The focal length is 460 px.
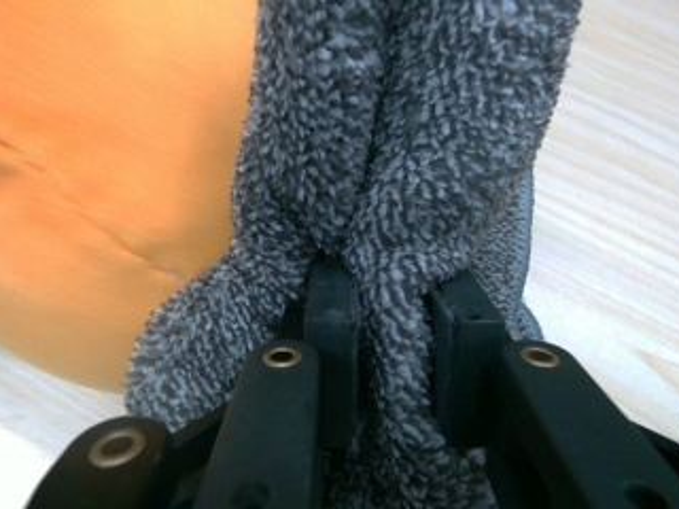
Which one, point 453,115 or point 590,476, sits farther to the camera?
point 453,115

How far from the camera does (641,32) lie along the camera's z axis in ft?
0.841

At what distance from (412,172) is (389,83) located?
0.053 feet

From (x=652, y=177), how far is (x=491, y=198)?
0.611 feet

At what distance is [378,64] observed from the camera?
0.076 metres

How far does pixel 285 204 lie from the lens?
8.6 centimetres

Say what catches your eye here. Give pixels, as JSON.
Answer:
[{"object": "orange plush", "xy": [75, 168]}]

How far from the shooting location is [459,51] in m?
0.073

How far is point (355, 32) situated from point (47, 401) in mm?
162

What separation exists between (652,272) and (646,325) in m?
0.025

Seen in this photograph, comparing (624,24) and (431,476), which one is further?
(624,24)

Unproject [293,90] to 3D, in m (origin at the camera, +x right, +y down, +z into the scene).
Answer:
(-0.008, -0.028, 0.077)

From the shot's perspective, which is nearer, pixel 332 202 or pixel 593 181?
pixel 332 202

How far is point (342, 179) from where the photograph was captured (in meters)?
0.082

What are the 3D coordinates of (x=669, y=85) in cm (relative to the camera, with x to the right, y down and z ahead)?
(17.5, -9.0, 24.2)

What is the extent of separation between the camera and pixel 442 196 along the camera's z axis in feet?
0.255

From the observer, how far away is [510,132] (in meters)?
0.076

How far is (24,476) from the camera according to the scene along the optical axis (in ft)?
0.499
